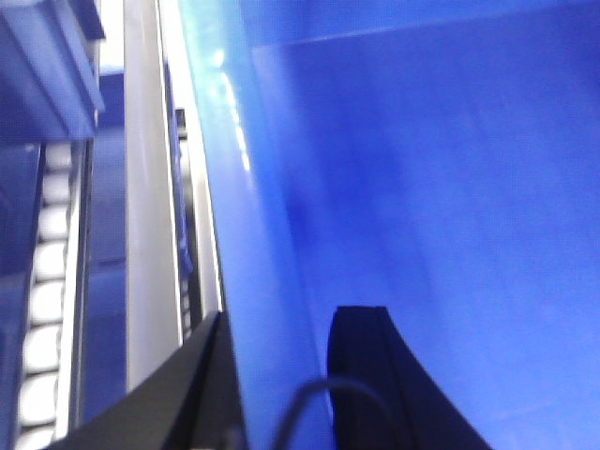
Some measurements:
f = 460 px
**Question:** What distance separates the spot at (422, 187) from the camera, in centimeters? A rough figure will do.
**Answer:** 28

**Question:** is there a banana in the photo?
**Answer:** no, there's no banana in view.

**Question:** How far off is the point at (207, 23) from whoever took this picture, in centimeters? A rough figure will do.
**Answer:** 13

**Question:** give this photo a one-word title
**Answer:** gripper

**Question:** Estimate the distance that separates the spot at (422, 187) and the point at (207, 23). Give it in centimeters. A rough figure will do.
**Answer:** 19

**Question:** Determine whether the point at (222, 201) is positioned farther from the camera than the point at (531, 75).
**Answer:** no

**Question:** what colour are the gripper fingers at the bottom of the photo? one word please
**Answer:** black

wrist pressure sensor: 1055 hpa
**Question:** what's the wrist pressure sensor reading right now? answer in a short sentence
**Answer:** the wrist pressure sensor reads 1055 hpa.

